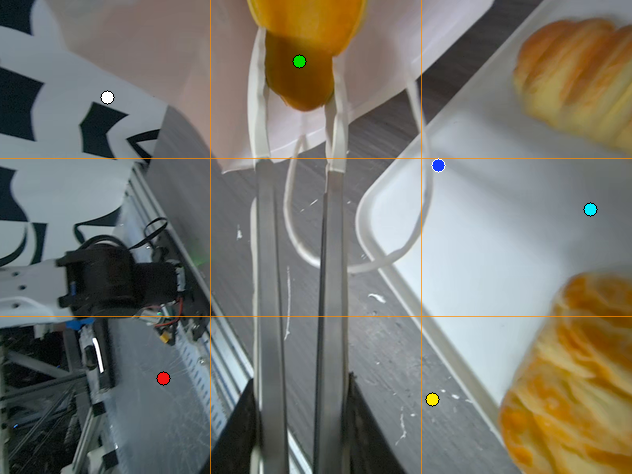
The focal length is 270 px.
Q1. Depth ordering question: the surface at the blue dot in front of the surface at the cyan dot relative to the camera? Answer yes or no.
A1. No.

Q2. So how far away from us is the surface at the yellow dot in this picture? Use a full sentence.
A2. The range from the camera to the surface at the yellow dot is 213 mm.

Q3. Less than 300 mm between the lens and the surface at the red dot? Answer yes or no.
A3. No.

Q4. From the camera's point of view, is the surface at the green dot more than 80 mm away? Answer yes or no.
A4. Yes.

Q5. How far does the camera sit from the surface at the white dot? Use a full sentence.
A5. The scene depth at the surface at the white dot is 483 mm.

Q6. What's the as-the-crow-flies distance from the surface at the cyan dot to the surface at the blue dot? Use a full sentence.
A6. The estimated distance from the surface at the blue dot to the surface at the cyan dot is 90 mm.

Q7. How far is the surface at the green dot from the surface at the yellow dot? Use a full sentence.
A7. The surface at the green dot and the surface at the yellow dot are 238 mm apart.

